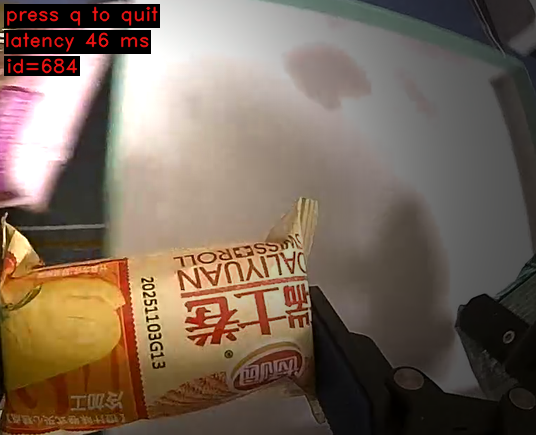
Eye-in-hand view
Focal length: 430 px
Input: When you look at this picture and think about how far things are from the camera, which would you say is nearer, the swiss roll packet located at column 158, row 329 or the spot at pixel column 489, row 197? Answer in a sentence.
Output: Measured from the camera, the closer of the swiss roll packet located at column 158, row 329 and the spot at pixel column 489, row 197 is the swiss roll packet located at column 158, row 329.
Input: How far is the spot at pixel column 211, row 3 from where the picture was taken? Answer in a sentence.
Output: The range from the camera to the spot at pixel column 211, row 3 is 20.8 centimeters.
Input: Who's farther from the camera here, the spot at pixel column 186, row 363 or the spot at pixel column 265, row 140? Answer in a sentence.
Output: Between the spot at pixel column 186, row 363 and the spot at pixel column 265, row 140, the one lying at greater depth is the spot at pixel column 265, row 140.
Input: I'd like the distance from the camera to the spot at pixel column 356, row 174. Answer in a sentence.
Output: The photo places the spot at pixel column 356, row 174 at a depth of 22.5 centimeters.
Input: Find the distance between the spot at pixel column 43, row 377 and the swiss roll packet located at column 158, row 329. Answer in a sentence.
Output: The segment joining the spot at pixel column 43, row 377 and the swiss roll packet located at column 158, row 329 has a length of 2.8 centimeters.
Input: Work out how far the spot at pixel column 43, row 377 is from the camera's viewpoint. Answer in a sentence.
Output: Judging by eye, the spot at pixel column 43, row 377 is 8.2 centimeters from the camera.
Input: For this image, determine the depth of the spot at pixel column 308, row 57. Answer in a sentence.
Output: The camera sees the spot at pixel column 308, row 57 at a depth of 23.5 centimeters.
